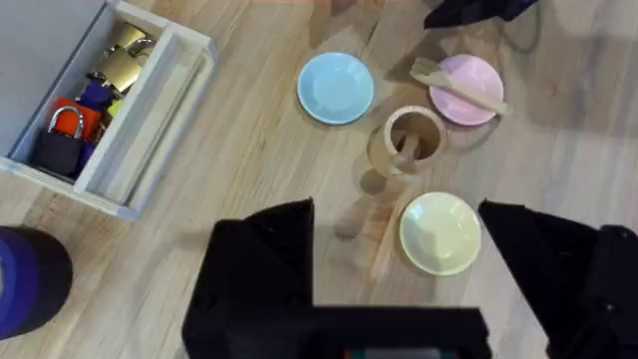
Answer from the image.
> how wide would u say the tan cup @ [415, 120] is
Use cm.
~7.3 cm
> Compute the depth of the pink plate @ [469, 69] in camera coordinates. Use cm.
~38.8 cm
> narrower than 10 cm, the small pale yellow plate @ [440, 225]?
Yes
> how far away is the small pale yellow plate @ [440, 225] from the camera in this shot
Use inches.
~14.0 in
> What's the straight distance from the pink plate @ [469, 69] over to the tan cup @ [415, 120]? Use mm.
~112 mm
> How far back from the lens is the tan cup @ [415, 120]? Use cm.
~33.1 cm
